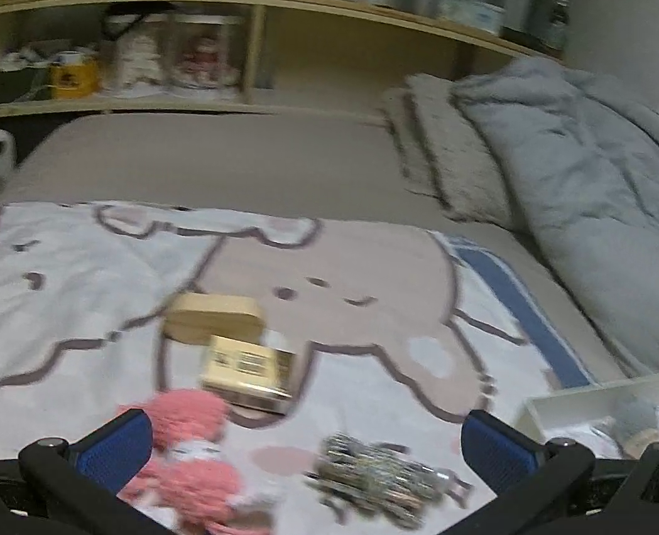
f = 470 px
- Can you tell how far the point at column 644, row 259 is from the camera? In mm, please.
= 577
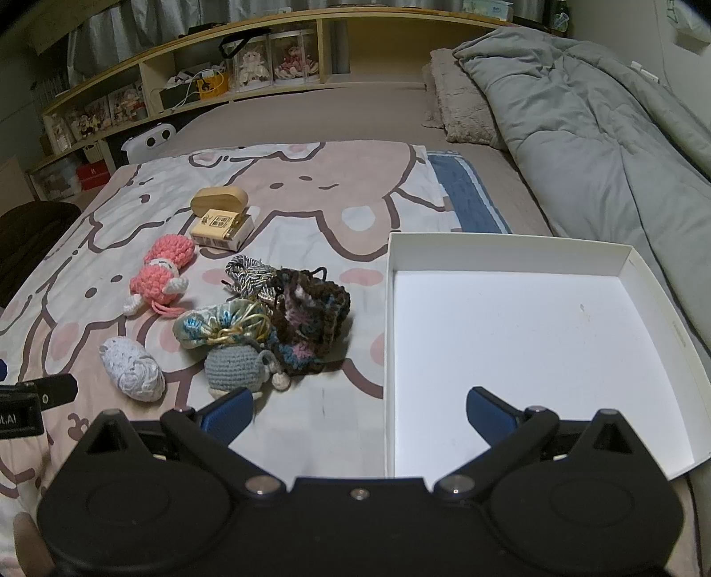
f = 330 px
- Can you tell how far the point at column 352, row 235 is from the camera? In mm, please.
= 414
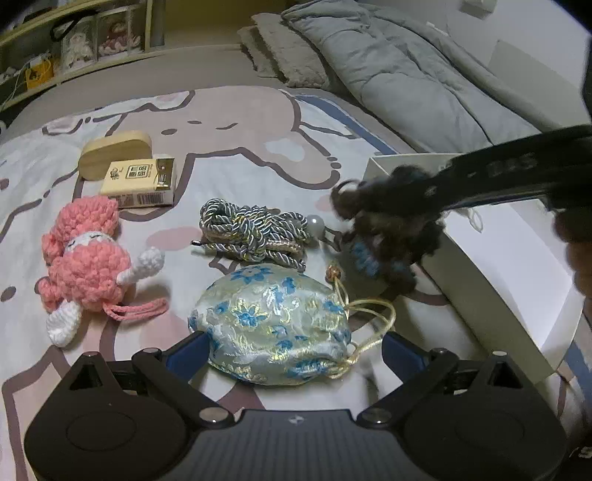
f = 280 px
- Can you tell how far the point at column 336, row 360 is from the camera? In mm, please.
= 142
